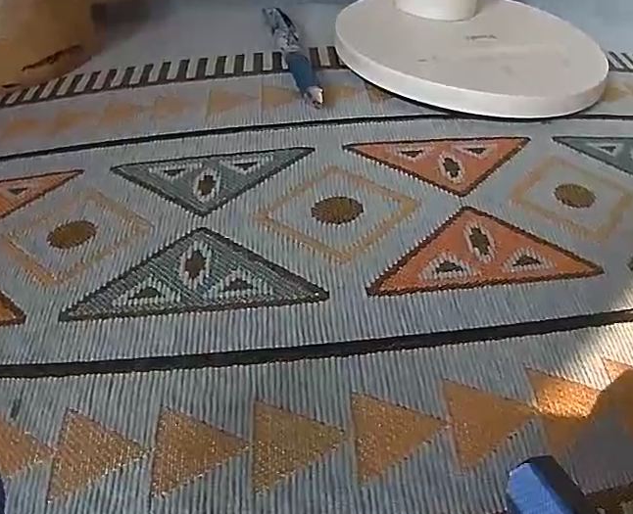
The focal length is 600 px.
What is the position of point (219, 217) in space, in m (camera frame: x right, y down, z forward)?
(-0.035, -0.015, 0.219)

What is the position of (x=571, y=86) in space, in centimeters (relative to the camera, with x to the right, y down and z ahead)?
(12.8, -8.5, 27.2)

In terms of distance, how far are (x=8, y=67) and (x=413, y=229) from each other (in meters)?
0.246

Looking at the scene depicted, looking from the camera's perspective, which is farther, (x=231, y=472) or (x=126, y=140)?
(x=126, y=140)

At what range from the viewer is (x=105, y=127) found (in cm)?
27.2

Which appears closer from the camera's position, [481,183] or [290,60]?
[481,183]

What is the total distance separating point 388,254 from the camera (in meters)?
0.205

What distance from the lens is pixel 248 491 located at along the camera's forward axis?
14.0 centimetres

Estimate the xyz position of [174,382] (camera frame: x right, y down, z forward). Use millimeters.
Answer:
(-40, 35, 164)

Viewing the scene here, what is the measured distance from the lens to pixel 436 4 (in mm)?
324

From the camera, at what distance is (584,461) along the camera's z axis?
0.144m

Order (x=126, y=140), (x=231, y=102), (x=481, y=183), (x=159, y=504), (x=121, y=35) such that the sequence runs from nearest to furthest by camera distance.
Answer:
(x=159, y=504), (x=481, y=183), (x=126, y=140), (x=231, y=102), (x=121, y=35)

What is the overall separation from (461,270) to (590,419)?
6.7 cm

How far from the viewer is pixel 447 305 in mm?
187

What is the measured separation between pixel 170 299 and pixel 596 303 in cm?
14.1

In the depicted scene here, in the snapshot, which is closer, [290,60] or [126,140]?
[126,140]

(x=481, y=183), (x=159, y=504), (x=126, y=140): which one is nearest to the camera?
(x=159, y=504)

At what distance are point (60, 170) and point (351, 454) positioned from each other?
179 millimetres

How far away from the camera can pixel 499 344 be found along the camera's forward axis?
17.5 cm

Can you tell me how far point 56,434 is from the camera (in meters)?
0.150

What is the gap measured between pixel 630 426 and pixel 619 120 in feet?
0.614

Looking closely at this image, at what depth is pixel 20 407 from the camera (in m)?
0.155

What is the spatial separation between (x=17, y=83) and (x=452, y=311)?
27.4 cm
